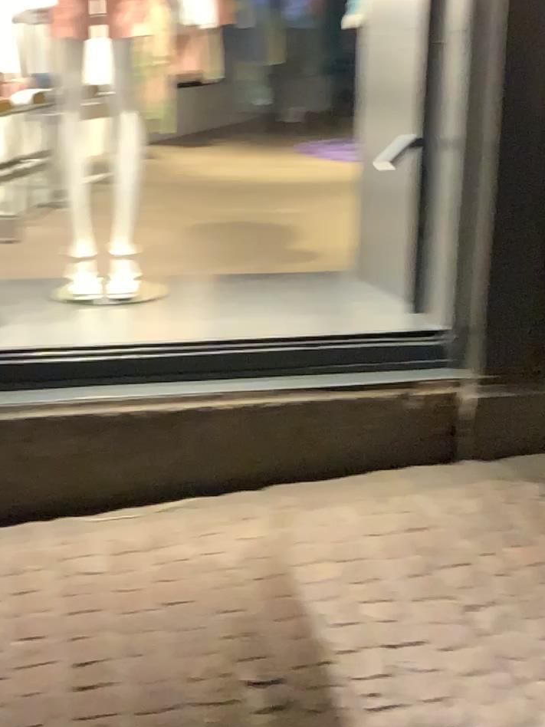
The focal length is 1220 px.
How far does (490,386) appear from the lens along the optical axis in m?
3.59

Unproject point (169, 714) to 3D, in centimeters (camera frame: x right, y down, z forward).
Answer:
(-20, 67, 239)

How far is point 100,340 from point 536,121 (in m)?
1.39

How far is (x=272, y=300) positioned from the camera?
4.21m

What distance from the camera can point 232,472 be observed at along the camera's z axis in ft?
11.2

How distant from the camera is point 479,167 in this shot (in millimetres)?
3508

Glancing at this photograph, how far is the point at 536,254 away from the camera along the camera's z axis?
3567 mm

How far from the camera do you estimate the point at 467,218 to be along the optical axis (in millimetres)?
3545

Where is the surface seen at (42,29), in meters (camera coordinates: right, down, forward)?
(-0.70, -1.02, 3.68)

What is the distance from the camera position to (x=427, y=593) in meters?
2.81

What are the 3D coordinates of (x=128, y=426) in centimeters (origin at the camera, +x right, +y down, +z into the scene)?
(-38, 17, 330)

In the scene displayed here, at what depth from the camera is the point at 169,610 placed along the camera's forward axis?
2.79 meters

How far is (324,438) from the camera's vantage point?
3.47m
